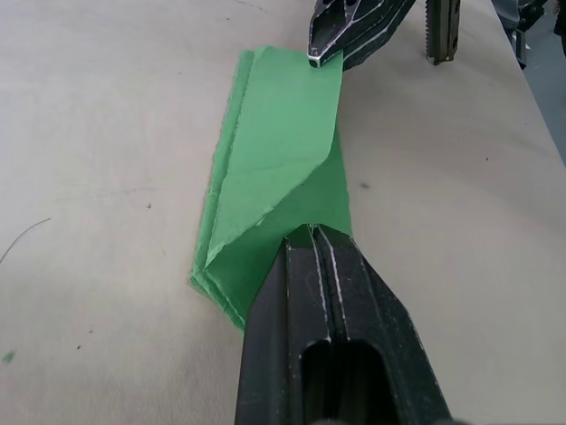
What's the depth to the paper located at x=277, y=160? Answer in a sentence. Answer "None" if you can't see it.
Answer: The camera is separated from the paper located at x=277, y=160 by 0.113 metres.
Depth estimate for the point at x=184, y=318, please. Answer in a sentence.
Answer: The point at x=184, y=318 sits 0.087 metres from the camera.
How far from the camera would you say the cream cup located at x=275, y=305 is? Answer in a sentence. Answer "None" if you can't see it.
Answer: None
